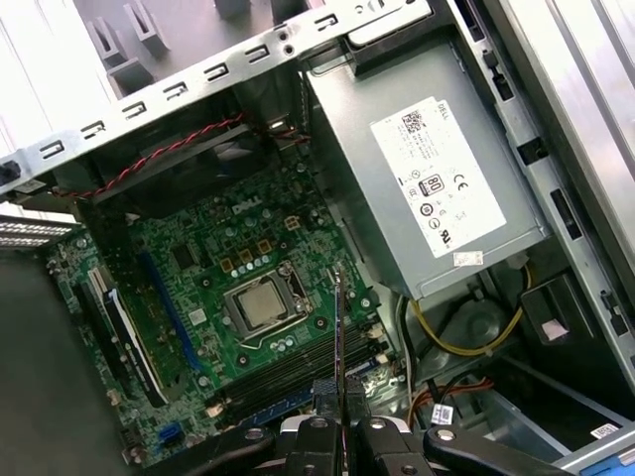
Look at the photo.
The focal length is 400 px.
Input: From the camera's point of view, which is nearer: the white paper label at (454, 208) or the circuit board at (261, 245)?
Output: the white paper label
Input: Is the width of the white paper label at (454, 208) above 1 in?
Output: yes
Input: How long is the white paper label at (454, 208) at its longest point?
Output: 3.0 in
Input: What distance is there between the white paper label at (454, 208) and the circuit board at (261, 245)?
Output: 7.2 in
